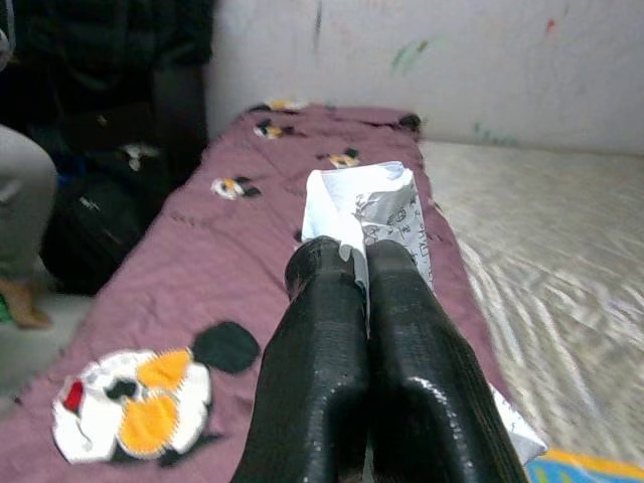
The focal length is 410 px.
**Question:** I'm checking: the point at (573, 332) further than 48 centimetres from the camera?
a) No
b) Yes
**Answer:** b

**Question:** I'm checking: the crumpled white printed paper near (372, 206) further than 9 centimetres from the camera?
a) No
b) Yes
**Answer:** b

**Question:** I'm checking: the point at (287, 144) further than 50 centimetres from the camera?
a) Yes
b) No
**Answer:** a

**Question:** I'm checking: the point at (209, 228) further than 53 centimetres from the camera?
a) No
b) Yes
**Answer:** b

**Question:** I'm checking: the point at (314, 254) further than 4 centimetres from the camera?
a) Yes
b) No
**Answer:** a

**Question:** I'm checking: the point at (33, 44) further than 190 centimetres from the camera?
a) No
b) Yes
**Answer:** a

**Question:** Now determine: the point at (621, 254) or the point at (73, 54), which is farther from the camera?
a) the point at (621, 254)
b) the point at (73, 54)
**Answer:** b

